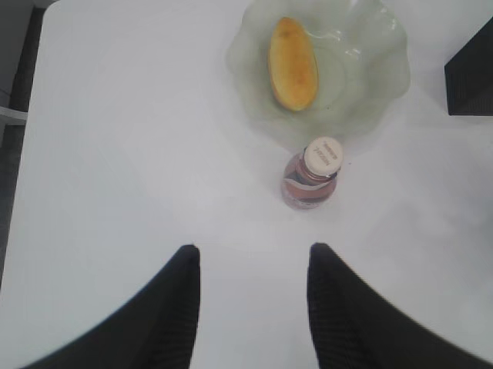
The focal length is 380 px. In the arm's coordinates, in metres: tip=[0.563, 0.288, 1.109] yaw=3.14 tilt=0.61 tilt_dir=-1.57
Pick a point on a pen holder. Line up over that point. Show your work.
Pen holder: pixel (471, 77)
Going straight down, the gripper lands at: (251, 265)
Gap right in the picture ≈ 0.255 m
Gap up in the picture ≈ 0.215 m
Picture right, in the arm's axes = (cos(yaw), sin(yaw)) = (cos(3.14), sin(3.14)) = (-1.000, 0.002)
Picture up, in the arm's axes = (-sin(yaw), cos(yaw)) = (-0.002, -1.000)
Move = gap right × picture right + gap up × picture up = 0.255 × (-1.000, 0.002) + 0.215 × (-0.002, -1.000) = (-0.255, -0.214) m
New position = tip + move = (0.563, 0.288) + (-0.255, -0.214) = (0.308, 0.074) m
Length of the move = √((-0.255)² + (-0.214)²) = 0.333 m
Already lined up (within 0.02 m)? 0.333 ≥ 0.02, so no
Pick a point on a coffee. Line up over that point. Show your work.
Coffee: pixel (312, 173)
Going straight down, the gripper lands at: (251, 265)
Gap right in the picture ≈ 0.052 m
Gap up in the picture ≈ 0.078 m
Picture right, in the arm's axes = (cos(yaw), sin(yaw)) = (cos(3.14), sin(3.14)) = (-1.000, 0.002)
Picture up, in the arm's axes = (-sin(yaw), cos(yaw)) = (-0.002, -1.000)
Move = gap right × picture right + gap up × picture up = 0.052 × (-1.000, 0.002) + 0.078 × (-0.002, -1.000) = (-0.052, -0.078) m
New position = tip + move = (0.563, 0.288) + (-0.052, -0.078) = (0.511, 0.210) m
Length of the move = √((-0.052)² + (-0.078)²) = 0.094 m
Already lined up (within 0.02 m)? 0.094 ≥ 0.02, so no
